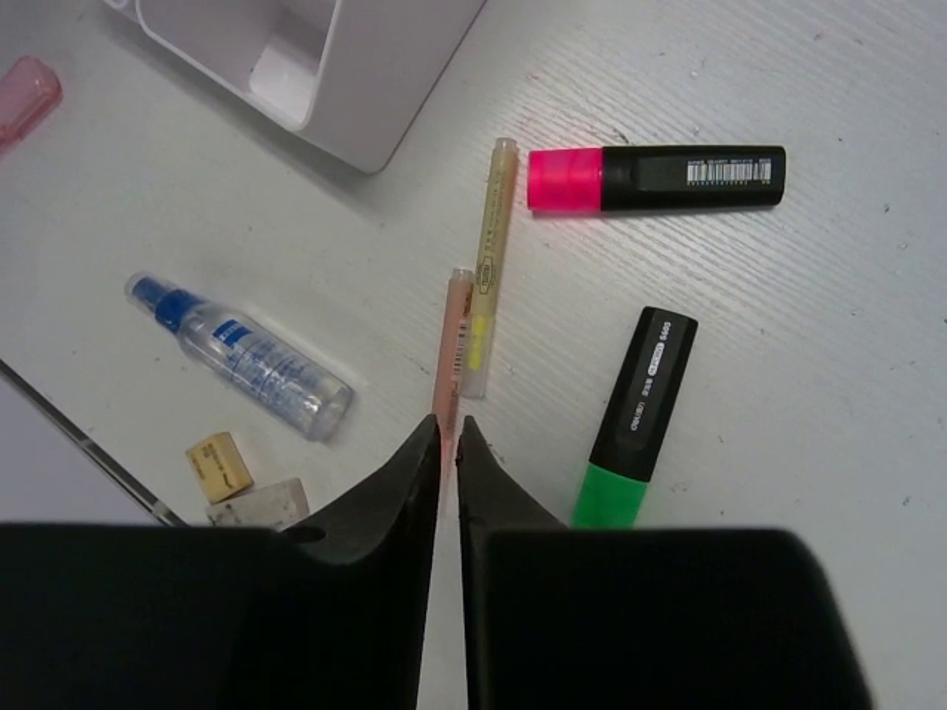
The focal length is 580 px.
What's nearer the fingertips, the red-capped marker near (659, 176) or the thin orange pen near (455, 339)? Go with the thin orange pen.
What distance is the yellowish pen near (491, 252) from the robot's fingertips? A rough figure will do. My estimate: 135 millimeters.
